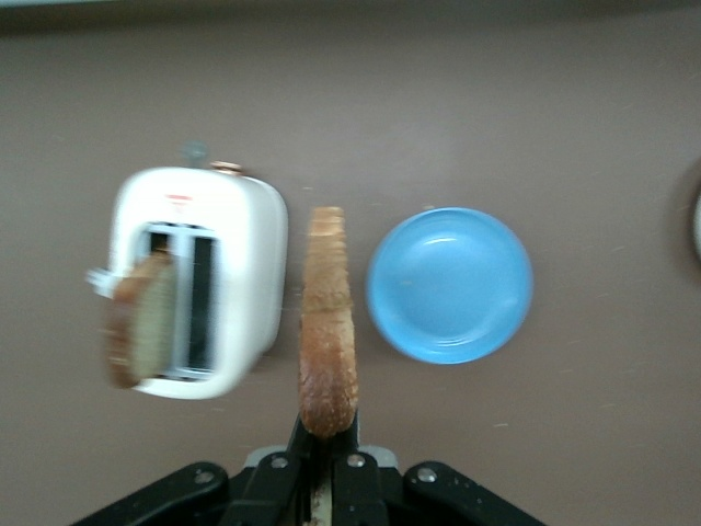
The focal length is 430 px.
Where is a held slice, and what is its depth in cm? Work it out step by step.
Pixel: (329, 329)
Endpoints: (300, 322), (353, 322)
Span in pixels = 353 − 300 = 53 px
Physical span ≈ 1.7 cm
Depth = focal length × physical span / span in pixels = 430 × 1.7 / 53 = 13.8 cm
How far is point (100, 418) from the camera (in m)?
0.58
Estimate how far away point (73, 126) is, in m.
0.53
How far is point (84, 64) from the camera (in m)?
0.52
